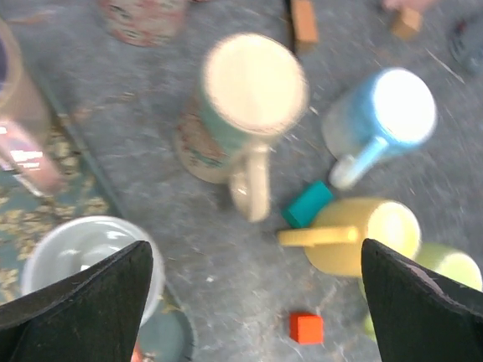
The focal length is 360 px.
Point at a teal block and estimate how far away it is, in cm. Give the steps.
Position in the image: (308, 204)
Edge pixels: (289, 224), (326, 185)
Size in pixels = √((326 − 289)² + (224 − 185)²) = 54 px
Actual size ≈ 5.6 cm
Distance from the camera = focal length × actual size / size in pixels = 360 × 5.6 / 54 = 37.3 cm
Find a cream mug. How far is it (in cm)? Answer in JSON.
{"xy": [246, 92], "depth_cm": 24.4}
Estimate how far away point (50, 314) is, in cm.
7.8
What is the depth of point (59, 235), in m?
0.224
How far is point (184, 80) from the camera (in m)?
0.374
